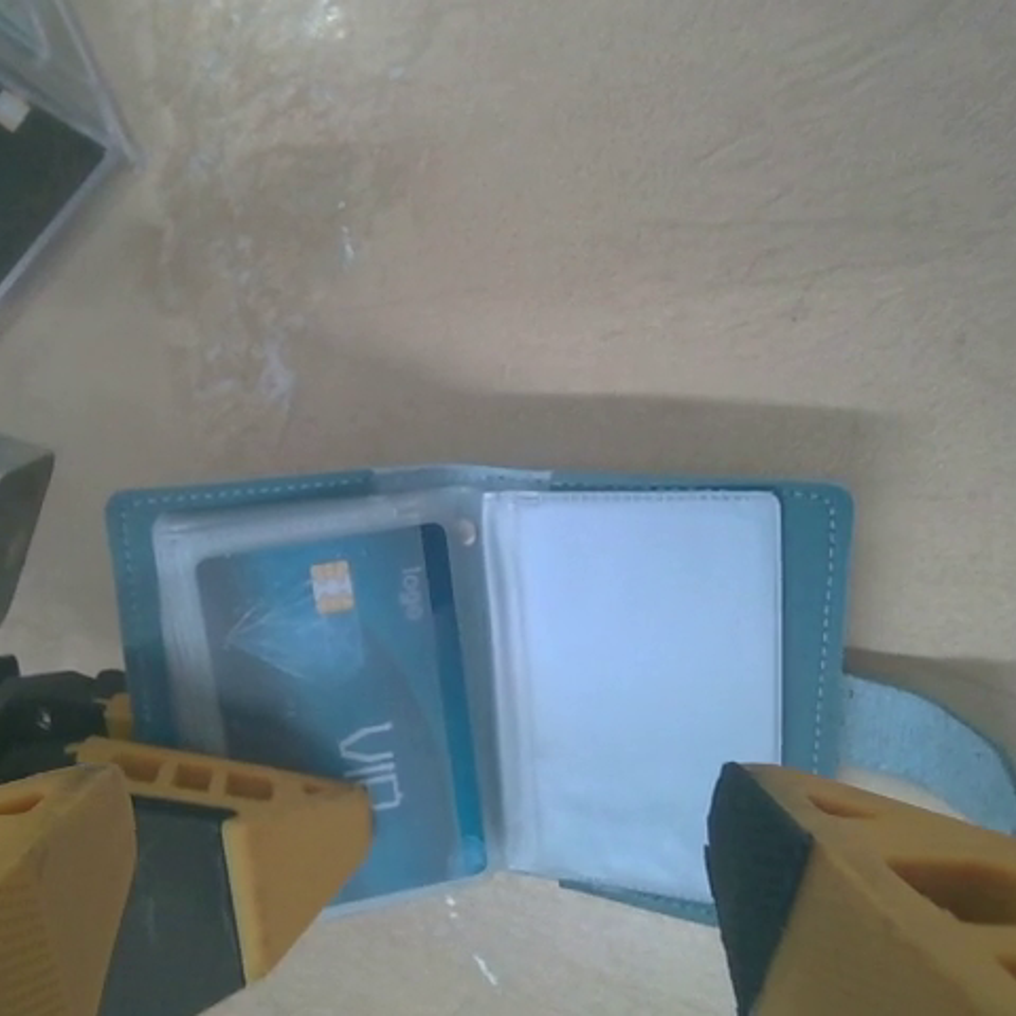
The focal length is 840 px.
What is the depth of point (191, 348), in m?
0.264
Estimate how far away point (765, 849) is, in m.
0.081
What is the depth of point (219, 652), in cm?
17.8
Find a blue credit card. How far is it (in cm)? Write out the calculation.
Location: (331, 633)
Endpoints: (227, 737), (465, 702)
Size in pixels = sqrt((465 - 227)**2 + (737 - 702)**2) = 241 px
True size ~ 5.3 cm
Depth = focal length * true size / size in pixels = 840 * 5.3 / 241 = 18.5 cm
